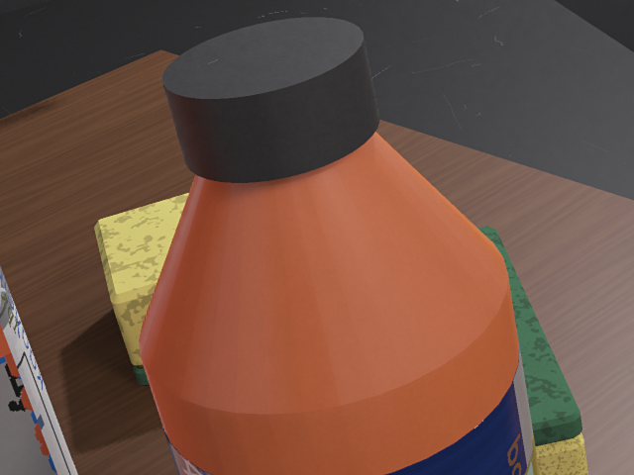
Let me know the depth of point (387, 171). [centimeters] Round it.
19
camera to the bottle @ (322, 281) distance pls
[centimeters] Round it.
18
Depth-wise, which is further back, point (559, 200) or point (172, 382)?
point (559, 200)
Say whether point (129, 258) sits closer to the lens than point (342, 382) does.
No
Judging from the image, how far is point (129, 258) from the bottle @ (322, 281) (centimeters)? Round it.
20
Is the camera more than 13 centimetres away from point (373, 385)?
Yes
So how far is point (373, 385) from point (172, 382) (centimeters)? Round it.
3
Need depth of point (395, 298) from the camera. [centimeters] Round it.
18
